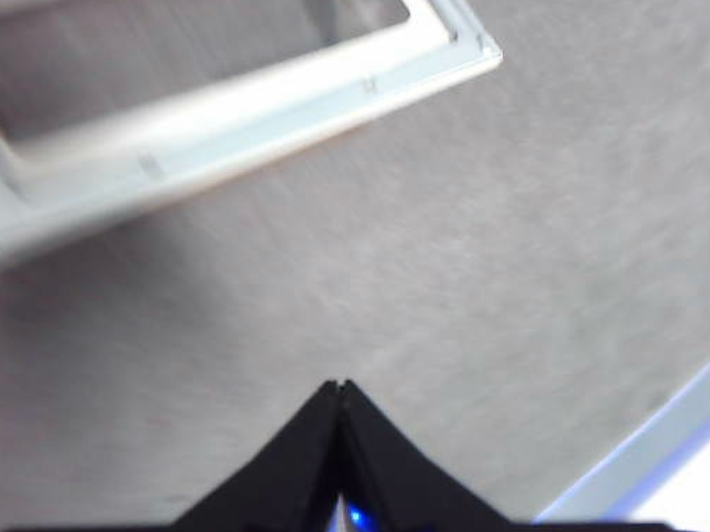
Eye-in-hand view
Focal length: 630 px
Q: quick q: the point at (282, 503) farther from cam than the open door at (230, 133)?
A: No
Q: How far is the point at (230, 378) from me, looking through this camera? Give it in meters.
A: About 0.307 m from the camera.
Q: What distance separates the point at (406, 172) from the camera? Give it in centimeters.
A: It's roughly 37.5 cm from the lens.
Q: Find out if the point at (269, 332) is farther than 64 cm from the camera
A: No
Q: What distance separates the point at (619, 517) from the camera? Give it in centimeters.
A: That's 35.4 cm.
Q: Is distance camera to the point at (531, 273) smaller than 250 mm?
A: No
